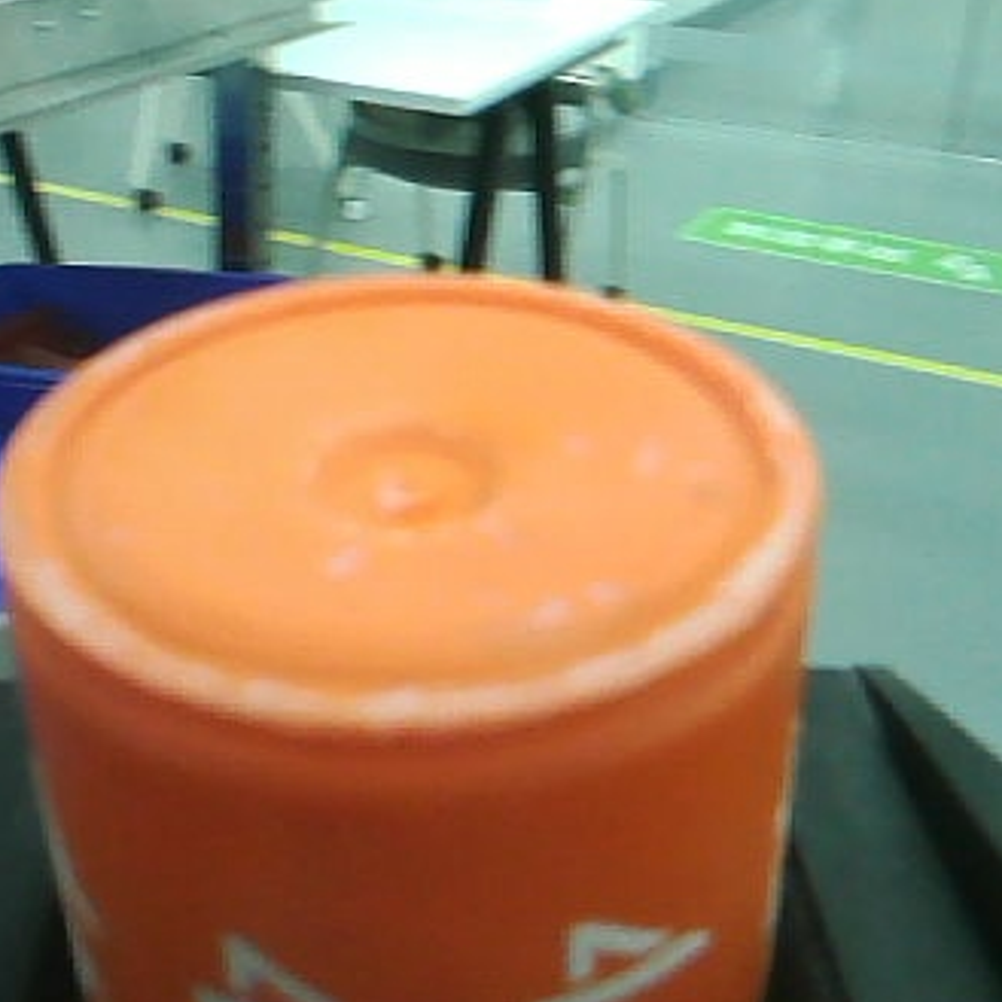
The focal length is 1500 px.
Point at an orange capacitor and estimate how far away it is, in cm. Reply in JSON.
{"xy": [406, 714], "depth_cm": 6.9}
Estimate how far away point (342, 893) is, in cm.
7.2
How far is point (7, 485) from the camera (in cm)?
8.7
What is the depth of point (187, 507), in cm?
8.0
